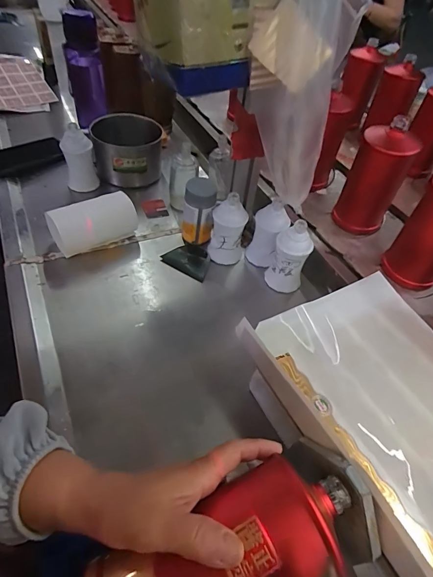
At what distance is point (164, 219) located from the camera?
0.66 meters

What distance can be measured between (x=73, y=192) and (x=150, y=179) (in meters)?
0.15

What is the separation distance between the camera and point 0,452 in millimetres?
254

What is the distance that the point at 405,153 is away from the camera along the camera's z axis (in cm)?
52.8

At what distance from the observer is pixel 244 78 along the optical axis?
1.329 ft

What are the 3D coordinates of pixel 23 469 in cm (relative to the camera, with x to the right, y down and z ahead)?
(-14.5, 13.6, 26.0)

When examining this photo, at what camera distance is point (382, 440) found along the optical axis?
369mm

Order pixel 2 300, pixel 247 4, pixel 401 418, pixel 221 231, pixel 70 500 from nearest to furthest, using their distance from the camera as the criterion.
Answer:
pixel 70 500 → pixel 247 4 → pixel 401 418 → pixel 221 231 → pixel 2 300

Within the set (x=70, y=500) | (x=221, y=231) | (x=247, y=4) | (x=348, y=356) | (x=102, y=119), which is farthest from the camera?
(x=102, y=119)

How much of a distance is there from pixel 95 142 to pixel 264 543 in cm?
68.1

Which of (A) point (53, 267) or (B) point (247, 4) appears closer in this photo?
(B) point (247, 4)

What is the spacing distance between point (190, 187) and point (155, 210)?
0.500 feet

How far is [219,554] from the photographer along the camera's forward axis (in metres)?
0.21

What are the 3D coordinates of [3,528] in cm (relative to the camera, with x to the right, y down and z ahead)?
(-15.8, 17.7, 25.6)

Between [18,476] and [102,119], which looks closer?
[18,476]

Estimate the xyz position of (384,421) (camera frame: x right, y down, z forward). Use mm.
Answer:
(186, 147, 382)

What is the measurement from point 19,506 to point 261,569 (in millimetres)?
173

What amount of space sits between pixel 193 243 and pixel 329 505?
1.465 feet

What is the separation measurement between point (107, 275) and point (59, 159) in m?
0.33

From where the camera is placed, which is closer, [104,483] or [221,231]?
[104,483]

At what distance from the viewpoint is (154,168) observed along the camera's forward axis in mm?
699

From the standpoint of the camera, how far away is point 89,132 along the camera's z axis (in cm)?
66.9

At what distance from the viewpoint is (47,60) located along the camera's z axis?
3.017 feet
